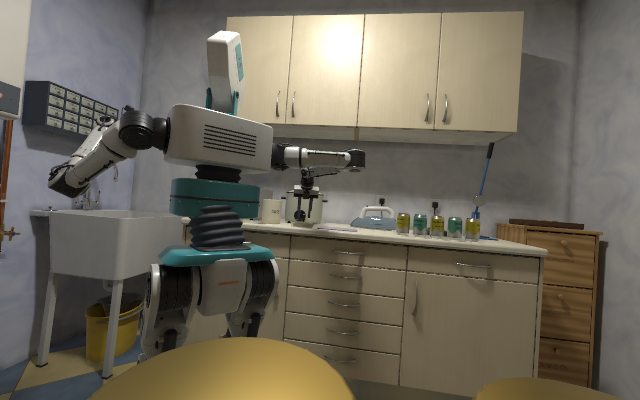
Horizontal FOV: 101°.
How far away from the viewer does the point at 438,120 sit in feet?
5.112

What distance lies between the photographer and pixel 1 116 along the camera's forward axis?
112.2 centimetres

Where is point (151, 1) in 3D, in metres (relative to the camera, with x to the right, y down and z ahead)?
(-1.389, -1.636, 2.196)

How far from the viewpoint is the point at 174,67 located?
7.059ft

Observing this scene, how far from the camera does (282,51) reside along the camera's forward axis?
5.555ft

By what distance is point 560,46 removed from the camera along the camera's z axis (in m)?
1.788

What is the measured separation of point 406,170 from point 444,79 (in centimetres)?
60.8

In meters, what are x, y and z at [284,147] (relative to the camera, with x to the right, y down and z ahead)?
(-0.140, -0.208, 1.054)

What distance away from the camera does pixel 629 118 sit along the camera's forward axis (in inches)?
55.28

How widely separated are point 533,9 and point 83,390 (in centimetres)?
349.6

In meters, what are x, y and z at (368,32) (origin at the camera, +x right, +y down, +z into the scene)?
(0.296, -1.022, 1.626)

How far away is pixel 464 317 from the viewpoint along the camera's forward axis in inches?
50.60

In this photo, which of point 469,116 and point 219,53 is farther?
point 469,116

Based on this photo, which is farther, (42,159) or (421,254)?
(42,159)

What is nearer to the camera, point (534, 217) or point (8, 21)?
point (8, 21)

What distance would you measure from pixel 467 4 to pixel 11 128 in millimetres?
2843

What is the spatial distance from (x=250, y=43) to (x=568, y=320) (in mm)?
2485

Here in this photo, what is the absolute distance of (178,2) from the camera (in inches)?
85.20

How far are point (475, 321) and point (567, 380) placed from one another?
2.475 feet

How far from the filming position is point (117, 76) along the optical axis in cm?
196.9

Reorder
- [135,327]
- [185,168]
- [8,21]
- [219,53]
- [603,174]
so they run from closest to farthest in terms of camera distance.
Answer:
[219,53]
[8,21]
[603,174]
[135,327]
[185,168]

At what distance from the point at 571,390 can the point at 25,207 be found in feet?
7.232

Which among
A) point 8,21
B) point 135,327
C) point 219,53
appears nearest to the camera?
point 219,53
